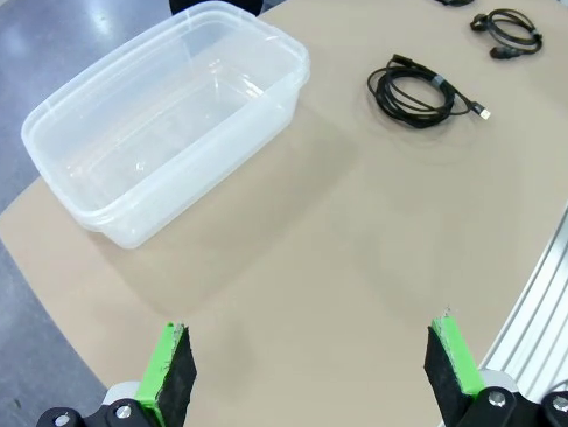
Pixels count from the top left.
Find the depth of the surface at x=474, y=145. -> 56.5 cm.
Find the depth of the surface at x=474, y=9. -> 73.9 cm.
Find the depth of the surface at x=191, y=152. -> 41.7 cm.
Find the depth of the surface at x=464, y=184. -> 53.2 cm.
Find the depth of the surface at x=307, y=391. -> 41.2 cm.
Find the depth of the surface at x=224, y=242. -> 49.3 cm.
